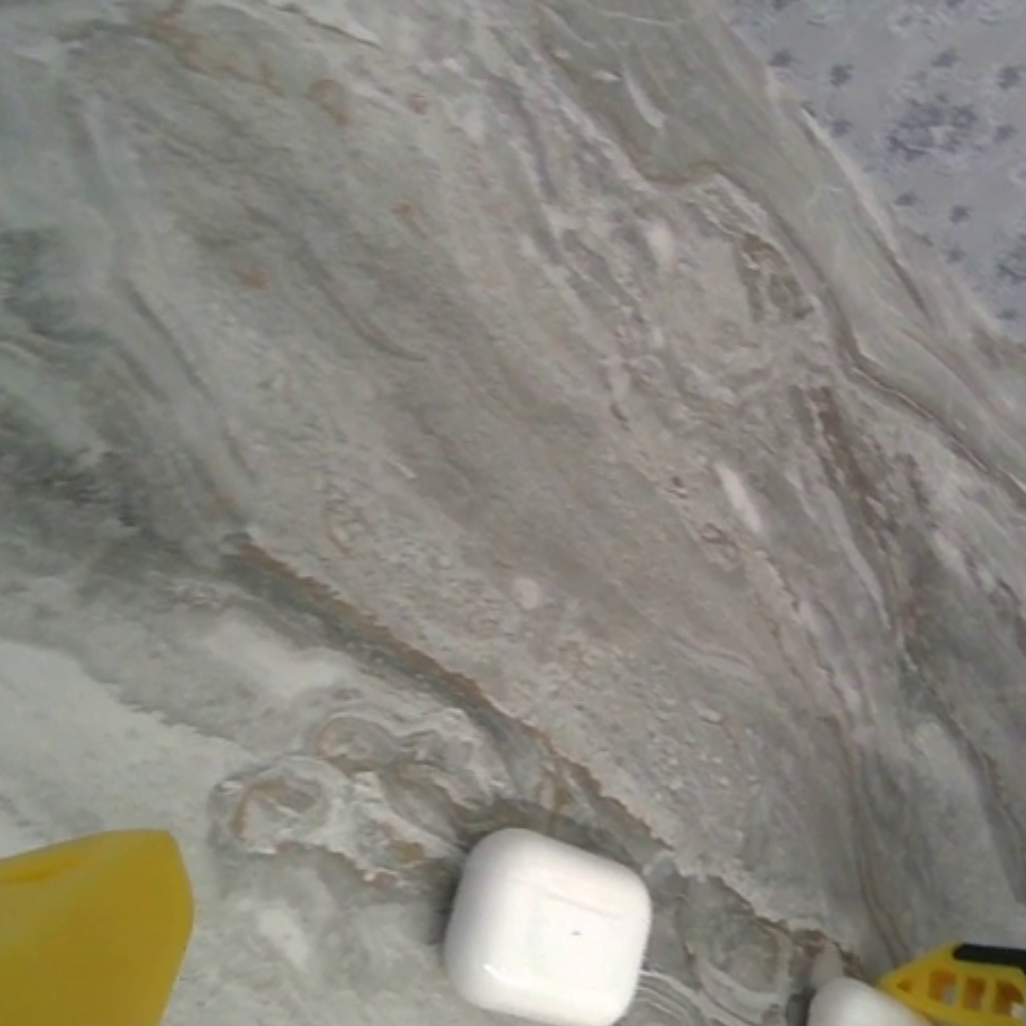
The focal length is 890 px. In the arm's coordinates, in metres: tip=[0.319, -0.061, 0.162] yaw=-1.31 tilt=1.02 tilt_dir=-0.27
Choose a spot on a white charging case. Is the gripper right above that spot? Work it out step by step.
White charging case: at (548, 931)
Going straight down, the gripper lands at: (207, 890)
Offset right in the image: about 0.082 m
Offset up in the image: about -0.008 m
Image right, in the arm's axes = (cos(yaw), sin(yaw)) = (cos(-1.31), sin(-1.31)) = (0.258, -0.966)
Image up, in the arm's axes = (-sin(yaw), cos(yaw)) = (0.966, 0.258)
Move = offset right * image right + offset up * image up = 0.082 * (0.258, -0.966) + (-0.008) * (0.966, 0.258) = (0.013, -0.081) m
New position = tip + move = (0.319, -0.061) + (0.013, -0.081) = (0.332, -0.142) m
Distance to move = sqrt(0.013^2 + (-0.081)^2) = 0.082 m
Lined up (within 0.02 m)? 0.082 >= 0.02, so no
